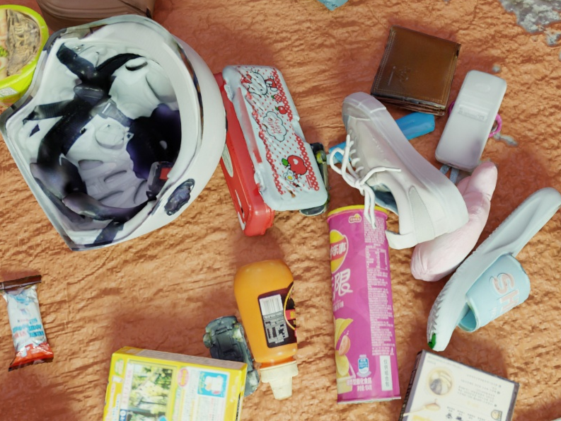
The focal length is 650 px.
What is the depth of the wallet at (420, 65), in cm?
85.0
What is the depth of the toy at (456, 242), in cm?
74.3
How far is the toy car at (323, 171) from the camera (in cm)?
78.8
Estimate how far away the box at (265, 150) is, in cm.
77.9
